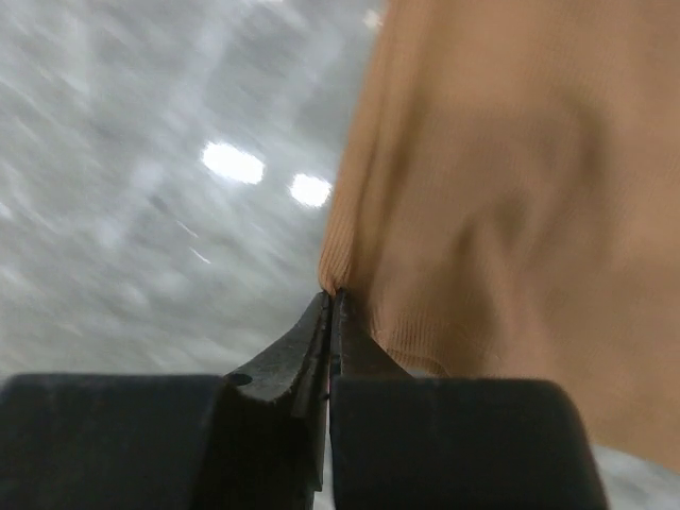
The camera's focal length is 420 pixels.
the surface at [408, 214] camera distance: 13 centimetres
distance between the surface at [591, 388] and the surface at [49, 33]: 22 centimetres
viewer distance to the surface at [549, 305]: 14 centimetres
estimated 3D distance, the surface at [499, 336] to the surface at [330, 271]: 6 centimetres
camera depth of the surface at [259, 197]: 14 centimetres
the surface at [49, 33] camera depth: 14 centimetres
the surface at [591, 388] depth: 14 centimetres
